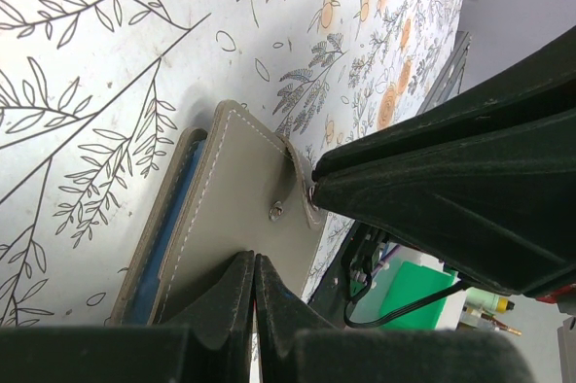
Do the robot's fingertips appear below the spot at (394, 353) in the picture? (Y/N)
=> N
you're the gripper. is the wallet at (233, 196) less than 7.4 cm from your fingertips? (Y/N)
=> Y
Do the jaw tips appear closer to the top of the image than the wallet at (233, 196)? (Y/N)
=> N
